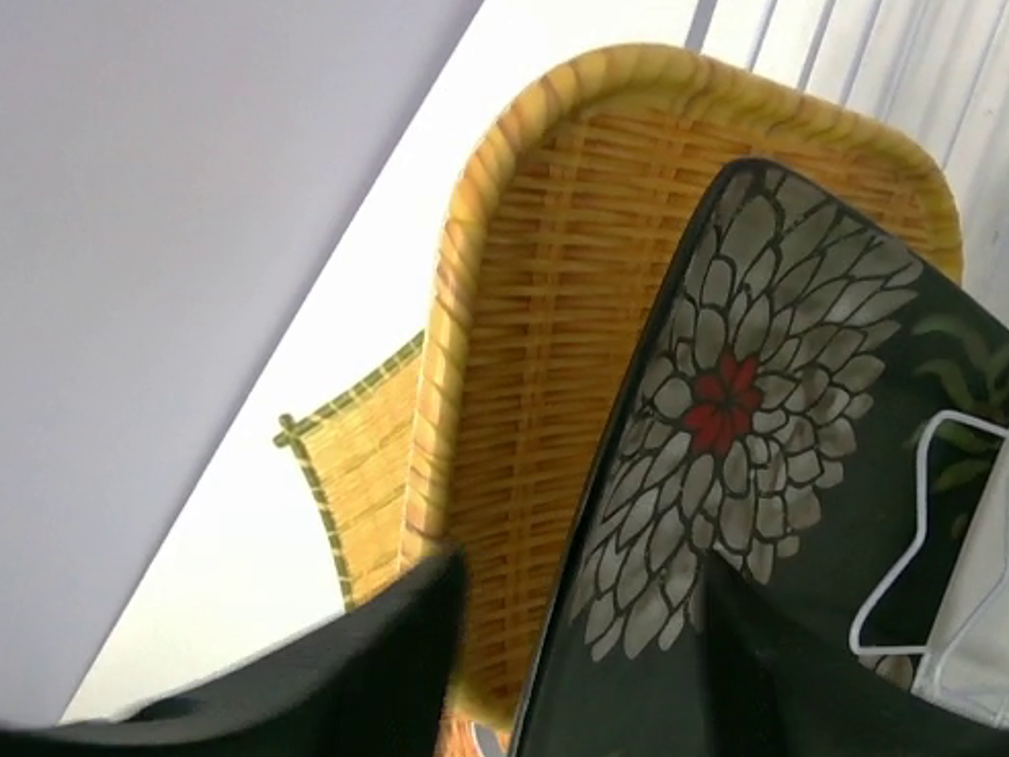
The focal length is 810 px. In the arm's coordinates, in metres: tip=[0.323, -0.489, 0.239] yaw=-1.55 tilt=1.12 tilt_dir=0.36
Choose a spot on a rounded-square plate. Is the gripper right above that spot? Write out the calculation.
Rounded-square plate: pixel (778, 417)
Spot straight below the gripper: (805, 563)
Offset right in the picture ~ 0.006 m (measured in the arm's xy plane; from this camera angle, the point appears left of the landing spot)
Offset up in the picture ~ 0.039 m
Picture right, in the arm's axes = (cos(yaw), sin(yaw)) = (cos(-1.55), sin(-1.55)) = (0.021, -1.000)
Picture up, in the arm's axes = (-sin(yaw), cos(yaw)) = (1.000, 0.021)
Move = offset right * picture right + offset up * picture up = 0.006 * (0.021, -1.000) + 0.039 * (1.000, 0.021) = (0.039, -0.005) m
New position = tip + move = (0.323, -0.489) + (0.039, -0.005) = (0.362, -0.494) m
Distance to move = sqrt(0.039**2 + (-0.005)**2) = 0.039 m
Lined up (within 0.02 m)? 0.039 >= 0.02, so no
